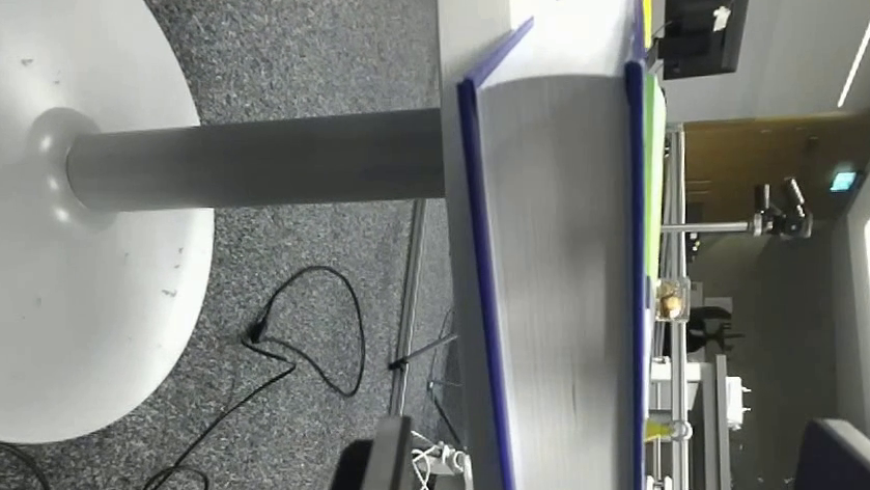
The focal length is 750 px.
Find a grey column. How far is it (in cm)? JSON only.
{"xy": [360, 156], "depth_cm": 75.0}
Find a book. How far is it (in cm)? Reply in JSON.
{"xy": [562, 114], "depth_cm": 14.3}
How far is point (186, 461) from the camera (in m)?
1.126
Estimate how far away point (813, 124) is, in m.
4.819
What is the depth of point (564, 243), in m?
0.155
